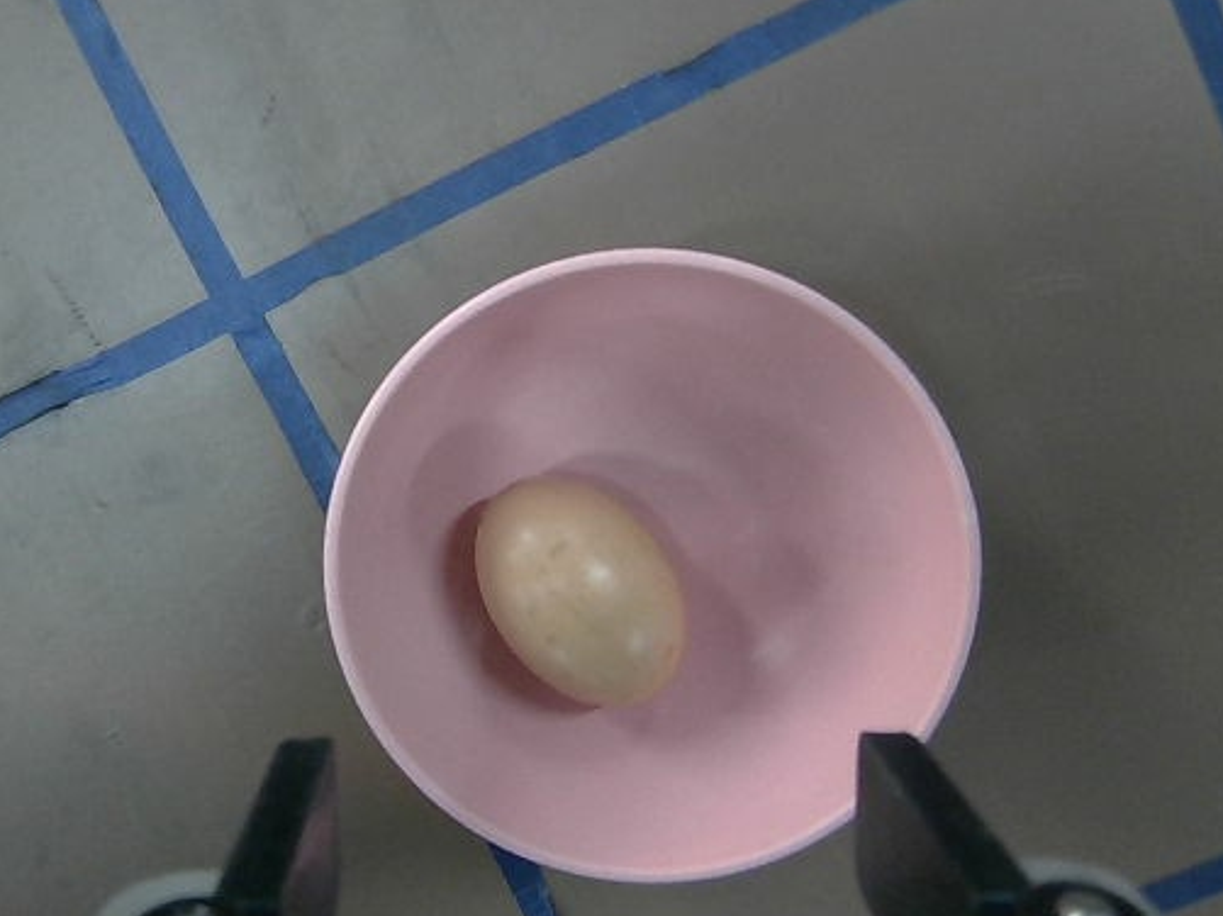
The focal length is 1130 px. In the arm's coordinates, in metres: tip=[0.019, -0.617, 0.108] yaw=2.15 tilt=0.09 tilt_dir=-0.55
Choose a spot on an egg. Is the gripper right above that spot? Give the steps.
Egg: at (581, 590)
Going straight down, the gripper lands at: (594, 589)
Offset right in the picture ≈ -0.003 m
Offset up in the picture ≈ -0.001 m
Picture right, in the arm's axes = (cos(yaw), sin(yaw)) = (cos(2.15), sin(2.15)) = (-0.547, 0.837)
Picture up, in the arm's axes = (-sin(yaw), cos(yaw)) = (-0.837, -0.547)
Move = offset right × picture right + offset up × picture up = -0.003 × (-0.547, 0.837) + (-0.001) × (-0.837, -0.547) = (0.002, -0.002) m
Goal = tip + move = (0.019, -0.617) + (0.002, -0.002) = (0.021, -0.619) m
Length of the move = √(0.002² + (-0.002)²) = 0.003 m
Lined up (within 0.02 m)? 0.003 < 0.02, so yes
